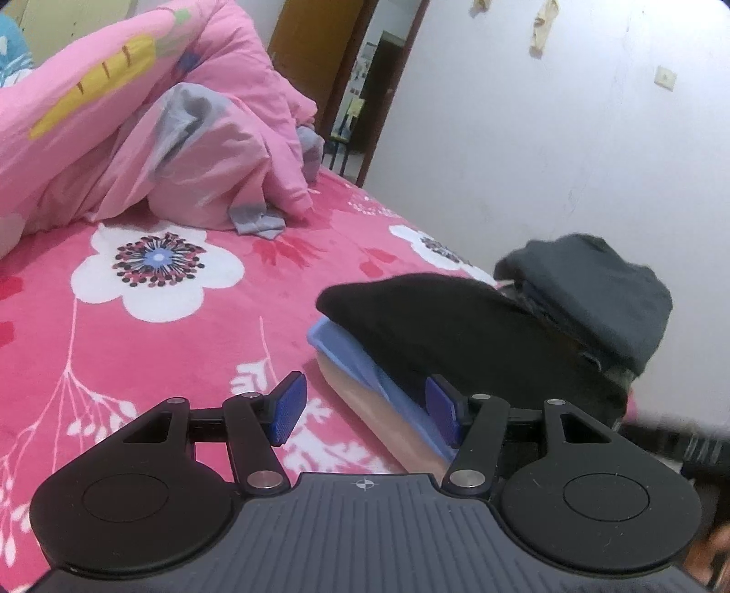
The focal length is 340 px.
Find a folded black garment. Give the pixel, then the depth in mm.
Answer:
[438,319], 301 mm

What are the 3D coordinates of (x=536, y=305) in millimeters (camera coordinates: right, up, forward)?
(220, -5, 407)

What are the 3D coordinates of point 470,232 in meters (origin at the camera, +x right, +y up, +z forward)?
(0.475, 0.318, 1.501)

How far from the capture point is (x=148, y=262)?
379 millimetres

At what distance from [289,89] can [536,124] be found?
105.9 centimetres

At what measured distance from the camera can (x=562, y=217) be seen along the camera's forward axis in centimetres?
115.8

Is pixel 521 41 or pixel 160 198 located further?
pixel 521 41

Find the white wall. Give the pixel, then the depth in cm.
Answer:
(548, 137), 113.9 cm

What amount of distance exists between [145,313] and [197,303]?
0.06 m

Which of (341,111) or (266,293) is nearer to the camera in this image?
(266,293)

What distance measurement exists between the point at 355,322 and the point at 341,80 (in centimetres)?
262.9

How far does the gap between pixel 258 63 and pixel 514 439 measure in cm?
71.8

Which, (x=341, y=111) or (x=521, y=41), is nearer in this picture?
(x=521, y=41)

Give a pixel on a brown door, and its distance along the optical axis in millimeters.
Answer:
(320,59), 1954 millimeters

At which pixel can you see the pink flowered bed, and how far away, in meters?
[137,347], 0.272 meters

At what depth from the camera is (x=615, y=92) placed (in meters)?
0.86

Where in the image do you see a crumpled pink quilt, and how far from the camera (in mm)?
[160, 137], 383 mm

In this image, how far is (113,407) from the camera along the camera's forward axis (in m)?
0.21

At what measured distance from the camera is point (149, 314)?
12.30 inches

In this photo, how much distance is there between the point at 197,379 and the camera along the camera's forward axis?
269 millimetres

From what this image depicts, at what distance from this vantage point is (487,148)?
4.500ft

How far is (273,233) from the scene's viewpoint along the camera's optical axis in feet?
1.78
